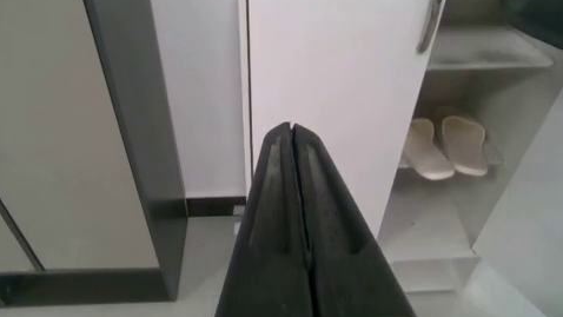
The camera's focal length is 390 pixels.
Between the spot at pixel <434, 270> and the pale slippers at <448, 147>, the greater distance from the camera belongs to the spot at pixel <434, 270>.
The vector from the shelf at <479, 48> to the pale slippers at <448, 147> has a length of 7.5 in.
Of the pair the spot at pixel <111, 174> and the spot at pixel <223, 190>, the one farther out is the spot at pixel <223, 190>.
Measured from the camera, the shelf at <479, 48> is 26.5 in away.
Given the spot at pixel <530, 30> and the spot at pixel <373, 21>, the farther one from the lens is the spot at pixel <373, 21>.
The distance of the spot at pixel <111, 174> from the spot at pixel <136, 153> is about 2.2 in.
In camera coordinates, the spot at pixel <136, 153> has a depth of 24.1 in.
